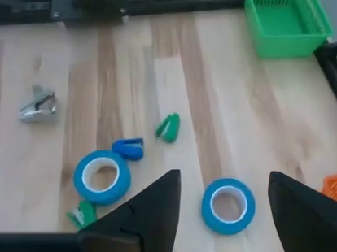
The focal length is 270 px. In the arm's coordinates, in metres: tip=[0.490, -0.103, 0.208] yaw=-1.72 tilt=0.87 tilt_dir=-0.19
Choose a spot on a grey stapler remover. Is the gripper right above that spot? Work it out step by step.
Grey stapler remover: at (38, 107)
Going straight down, the gripper lands at: (199, 244)
Gap right in the picture: about -0.218 m
Gap up in the picture: about 0.167 m
Picture right, in the arm's axes = (cos(yaw), sin(yaw)) = (cos(-1.72), sin(-1.72)) = (-0.149, -0.989)
Picture up, in the arm's axes = (-sin(yaw), cos(yaw)) = (0.989, -0.149)
Move = gap right * picture right + gap up * picture up = -0.218 * (-0.149, -0.989) + 0.167 * (0.989, -0.149) = (0.198, 0.191) m
New position = tip + move = (0.490, -0.103) + (0.198, 0.191) = (0.688, 0.088) m
Length of the move = sqrt(0.198^2 + 0.191^2) = 0.275 m
Lined up (within 0.02 m)? 0.275 >= 0.02, so no
